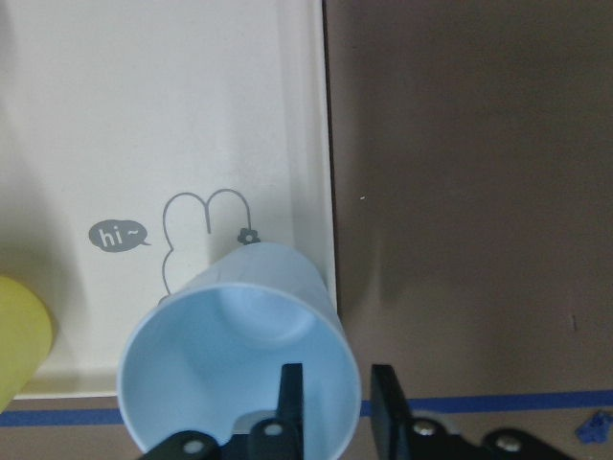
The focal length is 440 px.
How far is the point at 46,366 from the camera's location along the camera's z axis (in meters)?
0.232

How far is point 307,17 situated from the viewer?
0.608 feet

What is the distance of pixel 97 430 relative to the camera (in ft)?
0.799

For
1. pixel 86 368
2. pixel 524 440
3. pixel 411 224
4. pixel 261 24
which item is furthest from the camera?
pixel 86 368

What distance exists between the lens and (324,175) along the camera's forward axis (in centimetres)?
20.2

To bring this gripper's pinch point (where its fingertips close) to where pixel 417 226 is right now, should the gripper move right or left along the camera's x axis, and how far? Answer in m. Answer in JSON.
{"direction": "right", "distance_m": 0.039}

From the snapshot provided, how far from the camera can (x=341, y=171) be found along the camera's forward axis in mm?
205

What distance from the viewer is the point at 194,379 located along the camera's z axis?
17.9cm

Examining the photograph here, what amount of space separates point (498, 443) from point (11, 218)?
8.76 inches

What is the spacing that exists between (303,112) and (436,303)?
11.2 centimetres

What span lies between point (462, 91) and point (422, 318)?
0.358 ft

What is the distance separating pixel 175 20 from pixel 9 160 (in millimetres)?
101

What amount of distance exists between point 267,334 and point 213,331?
0.095ft

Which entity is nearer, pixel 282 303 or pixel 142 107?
pixel 142 107

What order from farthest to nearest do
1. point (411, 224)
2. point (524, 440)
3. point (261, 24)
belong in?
point (411, 224) > point (261, 24) > point (524, 440)

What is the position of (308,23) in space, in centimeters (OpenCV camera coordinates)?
(0.0, -8.7, 18.6)

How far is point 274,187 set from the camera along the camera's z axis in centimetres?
20.5

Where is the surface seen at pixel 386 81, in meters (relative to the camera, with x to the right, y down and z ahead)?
(0.034, -0.066, 0.194)

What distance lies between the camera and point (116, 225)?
0.212 metres

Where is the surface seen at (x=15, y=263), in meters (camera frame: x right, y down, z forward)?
(-0.144, 0.015, 0.217)

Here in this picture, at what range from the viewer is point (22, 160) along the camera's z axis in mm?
205

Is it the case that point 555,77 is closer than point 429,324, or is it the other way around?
point 555,77

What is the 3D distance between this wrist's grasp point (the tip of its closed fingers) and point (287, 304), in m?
0.067

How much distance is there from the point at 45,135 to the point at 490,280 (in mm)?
220

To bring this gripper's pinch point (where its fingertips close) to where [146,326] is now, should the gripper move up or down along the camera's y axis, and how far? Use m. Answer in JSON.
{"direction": "up", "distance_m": 0.028}

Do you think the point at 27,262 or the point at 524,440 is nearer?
the point at 524,440

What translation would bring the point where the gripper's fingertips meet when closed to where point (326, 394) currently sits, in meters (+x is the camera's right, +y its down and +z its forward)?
(-0.007, -0.008, -0.026)
